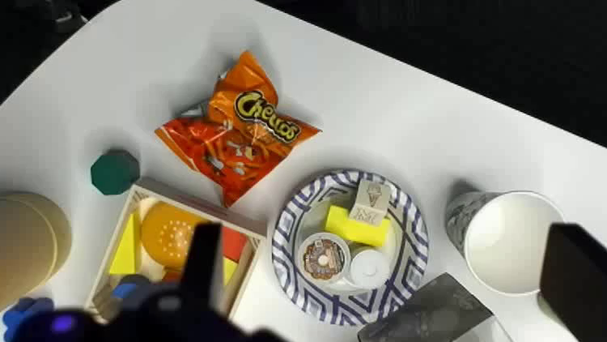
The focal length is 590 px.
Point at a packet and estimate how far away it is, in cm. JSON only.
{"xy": [238, 130], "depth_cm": 56.5}
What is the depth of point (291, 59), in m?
0.589
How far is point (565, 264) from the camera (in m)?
0.147
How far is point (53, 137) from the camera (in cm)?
59.3
